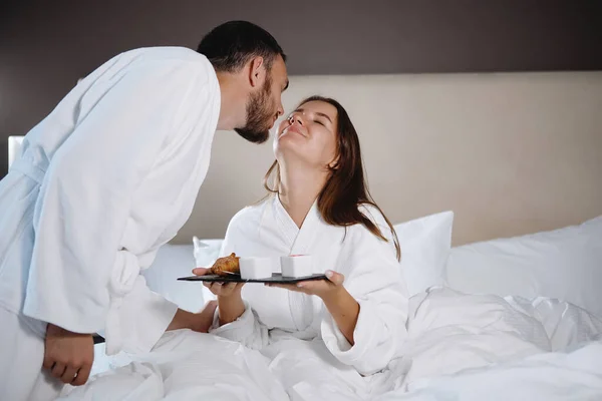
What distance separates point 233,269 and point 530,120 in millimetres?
1885

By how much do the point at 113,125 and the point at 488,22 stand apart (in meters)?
2.26

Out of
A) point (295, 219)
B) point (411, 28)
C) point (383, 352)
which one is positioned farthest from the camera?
point (411, 28)

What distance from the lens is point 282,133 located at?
188cm

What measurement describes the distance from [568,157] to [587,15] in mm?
736

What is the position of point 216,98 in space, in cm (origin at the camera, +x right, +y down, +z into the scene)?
(-20, -24, 143)

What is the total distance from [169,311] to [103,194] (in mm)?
530

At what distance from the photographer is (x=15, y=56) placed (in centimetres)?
301

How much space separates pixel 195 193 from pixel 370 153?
1.51 m

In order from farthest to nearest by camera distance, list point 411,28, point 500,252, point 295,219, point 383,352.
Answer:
point 411,28 > point 500,252 > point 295,219 > point 383,352

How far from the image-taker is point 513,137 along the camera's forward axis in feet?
9.26

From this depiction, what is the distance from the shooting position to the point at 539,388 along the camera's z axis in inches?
44.8

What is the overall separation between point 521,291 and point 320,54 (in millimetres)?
1434

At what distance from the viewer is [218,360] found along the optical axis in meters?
1.44

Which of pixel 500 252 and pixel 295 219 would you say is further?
pixel 500 252

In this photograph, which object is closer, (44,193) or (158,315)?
(44,193)

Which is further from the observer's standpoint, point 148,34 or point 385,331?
point 148,34

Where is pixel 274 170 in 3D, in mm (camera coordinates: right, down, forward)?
(-122, -136, 2832)

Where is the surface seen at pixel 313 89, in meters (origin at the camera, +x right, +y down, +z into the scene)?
(0.06, -0.51, 2.85)

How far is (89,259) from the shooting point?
121cm

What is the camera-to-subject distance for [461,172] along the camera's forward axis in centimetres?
282

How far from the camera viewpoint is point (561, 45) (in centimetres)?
297

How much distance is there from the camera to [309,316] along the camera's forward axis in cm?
174
